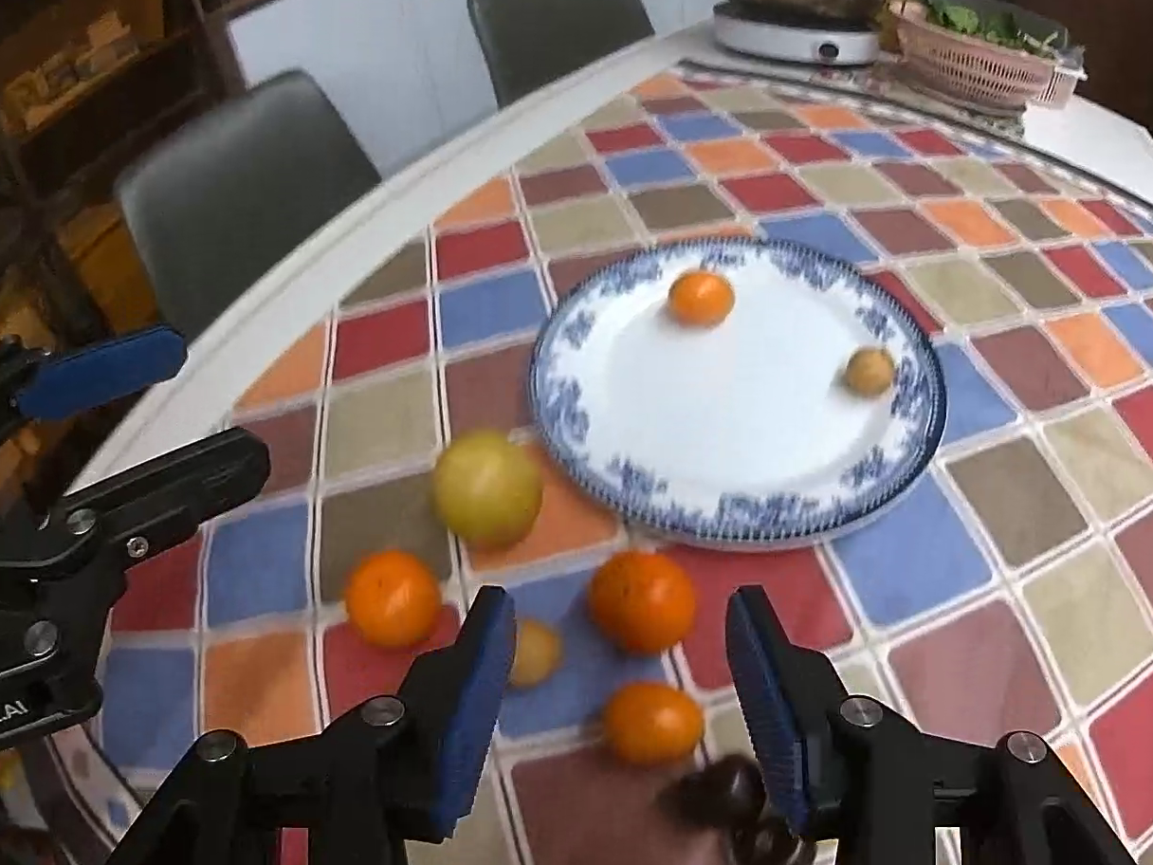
**Question:** How wide is the orange near column 640, row 597, so I know how far to open the claw?
[A] 1.4 inches
[B] 1.0 inches
[C] 0.6 inches
[D] 0.4 inches
**Answer:** [A]

**Question:** which is deeper the blue-rimmed plate or the orange near column 640, row 597
[A] the blue-rimmed plate
[B] the orange
**Answer:** [A]

**Question:** Work out how far the blue-rimmed plate near column 730, row 434 is from the orange near column 640, row 597.
[A] 2.3 inches
[B] 0.7 inches
[C] 4.2 inches
[D] 1.2 inches
**Answer:** [C]

